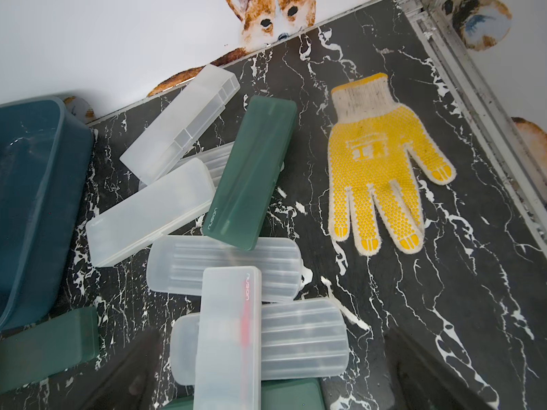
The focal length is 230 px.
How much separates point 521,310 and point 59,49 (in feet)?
2.30

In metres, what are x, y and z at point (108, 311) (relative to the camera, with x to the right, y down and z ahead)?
(-0.247, 0.149, 0.341)

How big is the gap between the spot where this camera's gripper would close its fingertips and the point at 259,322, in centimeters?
18.5

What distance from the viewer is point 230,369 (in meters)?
0.24

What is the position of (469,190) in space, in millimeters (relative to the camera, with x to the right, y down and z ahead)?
(238, -16, 280)

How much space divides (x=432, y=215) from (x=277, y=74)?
1.004 ft

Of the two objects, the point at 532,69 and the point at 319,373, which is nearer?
the point at 319,373

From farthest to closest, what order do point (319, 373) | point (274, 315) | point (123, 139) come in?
point (123, 139) > point (274, 315) > point (319, 373)

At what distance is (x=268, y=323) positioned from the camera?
0.28 meters

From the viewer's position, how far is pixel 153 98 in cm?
43.6

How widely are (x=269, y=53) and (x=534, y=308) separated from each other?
47.5 cm

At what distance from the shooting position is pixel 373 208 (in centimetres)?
29.1

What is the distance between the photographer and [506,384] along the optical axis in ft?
0.75

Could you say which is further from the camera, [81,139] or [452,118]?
[81,139]

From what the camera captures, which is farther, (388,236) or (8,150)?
(8,150)

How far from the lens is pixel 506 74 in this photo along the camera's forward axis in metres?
0.33

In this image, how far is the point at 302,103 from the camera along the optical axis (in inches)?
14.29

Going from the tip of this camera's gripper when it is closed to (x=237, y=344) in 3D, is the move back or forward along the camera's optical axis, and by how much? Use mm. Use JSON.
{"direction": "forward", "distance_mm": 155}

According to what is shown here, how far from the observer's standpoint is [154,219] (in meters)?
0.31

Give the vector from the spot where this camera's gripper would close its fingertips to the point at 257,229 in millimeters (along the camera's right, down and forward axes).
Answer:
(-20, -24, 185)

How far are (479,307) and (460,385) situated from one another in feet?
0.84

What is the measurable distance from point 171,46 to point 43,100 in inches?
9.18

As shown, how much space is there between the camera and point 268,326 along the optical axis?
0.28 m

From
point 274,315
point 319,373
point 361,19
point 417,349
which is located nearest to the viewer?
point 417,349

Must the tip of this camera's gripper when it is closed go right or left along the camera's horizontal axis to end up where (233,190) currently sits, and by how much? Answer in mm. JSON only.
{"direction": "left", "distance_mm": 52}

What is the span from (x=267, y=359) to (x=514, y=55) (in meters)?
0.49

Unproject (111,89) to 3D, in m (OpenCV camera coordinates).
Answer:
(-0.311, -0.207, 0.442)
